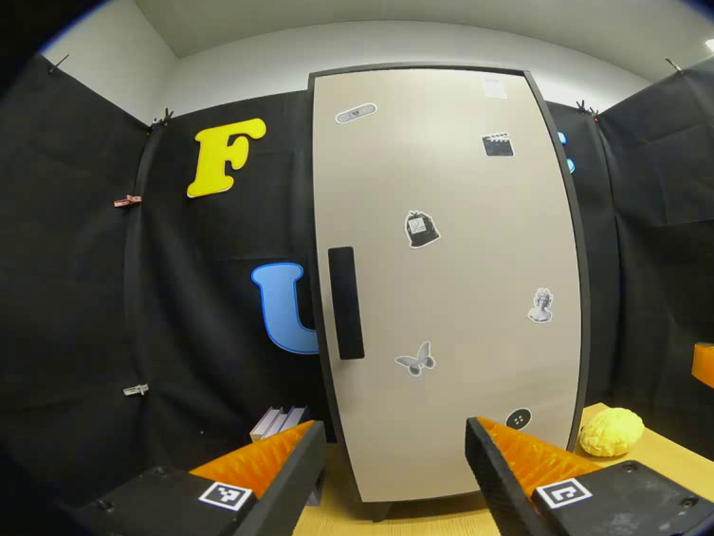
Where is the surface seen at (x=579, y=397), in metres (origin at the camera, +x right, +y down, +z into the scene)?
(0.332, 0.224, 0.327)

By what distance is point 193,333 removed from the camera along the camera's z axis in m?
0.864

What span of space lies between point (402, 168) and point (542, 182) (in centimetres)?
20.3

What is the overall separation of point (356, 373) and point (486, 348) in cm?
17.9

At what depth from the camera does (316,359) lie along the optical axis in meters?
0.841

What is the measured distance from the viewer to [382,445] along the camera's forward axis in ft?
1.233

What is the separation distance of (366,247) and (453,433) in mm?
325

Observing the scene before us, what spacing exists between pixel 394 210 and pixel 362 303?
144 millimetres

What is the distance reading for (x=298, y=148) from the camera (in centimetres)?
92.0

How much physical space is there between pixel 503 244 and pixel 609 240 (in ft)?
3.141

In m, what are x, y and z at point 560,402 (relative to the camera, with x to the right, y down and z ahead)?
(0.299, 0.229, 0.335)

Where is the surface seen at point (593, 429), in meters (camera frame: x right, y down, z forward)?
(0.550, 0.438, 0.457)

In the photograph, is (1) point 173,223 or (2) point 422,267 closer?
(2) point 422,267

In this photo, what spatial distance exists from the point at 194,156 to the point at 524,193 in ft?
3.475

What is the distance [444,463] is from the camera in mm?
359

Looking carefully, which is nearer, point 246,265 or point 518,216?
point 518,216

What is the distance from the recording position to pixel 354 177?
1.315 feet

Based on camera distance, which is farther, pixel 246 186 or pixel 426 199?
pixel 246 186

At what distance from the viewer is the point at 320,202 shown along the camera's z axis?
1.331 feet

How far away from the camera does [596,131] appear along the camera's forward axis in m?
0.924

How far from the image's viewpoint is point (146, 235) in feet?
2.886
